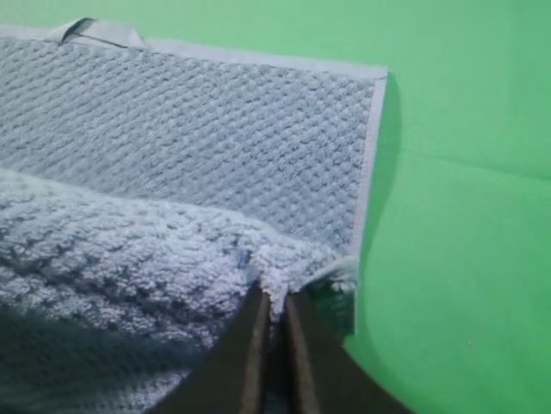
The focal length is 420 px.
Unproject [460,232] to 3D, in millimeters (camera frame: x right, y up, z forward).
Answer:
(114, -23, 264)

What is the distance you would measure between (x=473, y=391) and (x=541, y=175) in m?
0.137

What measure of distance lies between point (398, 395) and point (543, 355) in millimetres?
86

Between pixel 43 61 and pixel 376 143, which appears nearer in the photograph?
pixel 376 143

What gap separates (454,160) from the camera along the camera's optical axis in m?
0.275

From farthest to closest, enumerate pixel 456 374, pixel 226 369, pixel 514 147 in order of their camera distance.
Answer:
pixel 514 147 → pixel 456 374 → pixel 226 369

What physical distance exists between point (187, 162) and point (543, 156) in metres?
0.225

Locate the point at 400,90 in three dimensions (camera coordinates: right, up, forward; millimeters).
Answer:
(85, 72, 290)

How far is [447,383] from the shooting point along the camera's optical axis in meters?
0.244

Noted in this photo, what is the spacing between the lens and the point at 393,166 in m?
0.278

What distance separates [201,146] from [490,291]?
7.69 inches

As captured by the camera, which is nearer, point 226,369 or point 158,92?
point 226,369

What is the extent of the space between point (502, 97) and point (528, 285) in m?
0.122

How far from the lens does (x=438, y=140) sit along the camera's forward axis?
279 millimetres

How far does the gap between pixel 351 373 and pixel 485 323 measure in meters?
0.209

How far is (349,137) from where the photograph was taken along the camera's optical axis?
26.4 cm

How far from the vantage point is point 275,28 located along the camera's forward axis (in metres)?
0.309

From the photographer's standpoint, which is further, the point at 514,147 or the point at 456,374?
the point at 514,147

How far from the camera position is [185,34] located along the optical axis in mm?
315

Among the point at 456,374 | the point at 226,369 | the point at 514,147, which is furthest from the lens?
the point at 514,147

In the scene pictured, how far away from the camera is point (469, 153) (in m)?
0.276

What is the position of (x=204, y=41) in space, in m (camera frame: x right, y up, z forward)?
(-0.052, 0.113, 0.312)

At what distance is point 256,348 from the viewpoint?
85mm
